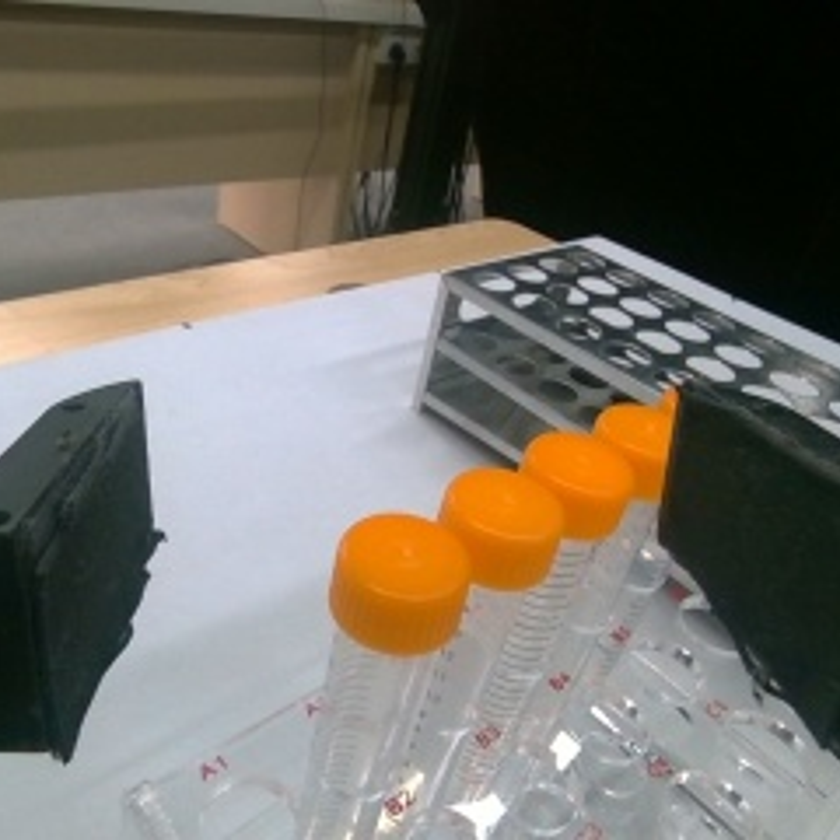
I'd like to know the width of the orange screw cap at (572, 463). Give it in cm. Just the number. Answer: 2.1
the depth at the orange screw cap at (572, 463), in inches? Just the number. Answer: 5.6
